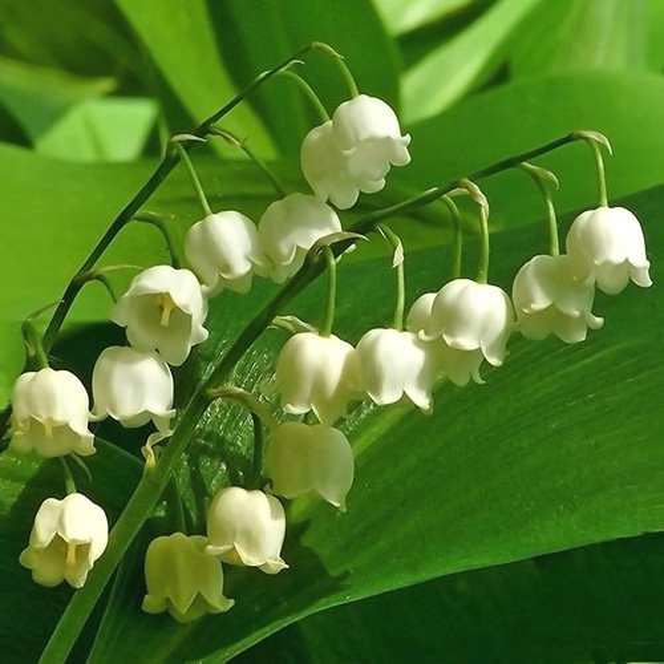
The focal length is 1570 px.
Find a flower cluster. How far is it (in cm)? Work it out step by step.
Location: (302, 360)
Edges: (20, 557), (626, 211)
Span in the image = sqrt((626 - 20)**2 + (557 - 211)**2) = 698 px
True span ~ 6.7 cm
Depth = focal length * true span / span in the image = 1570 * 6.7 / 698 = 15.1 cm
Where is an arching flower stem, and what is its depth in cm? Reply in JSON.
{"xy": [400, 274], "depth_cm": 15.0}
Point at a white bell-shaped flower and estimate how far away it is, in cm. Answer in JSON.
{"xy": [164, 312], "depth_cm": 15.1}
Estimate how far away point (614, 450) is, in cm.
16.8
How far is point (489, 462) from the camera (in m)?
0.171
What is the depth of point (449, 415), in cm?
17.9
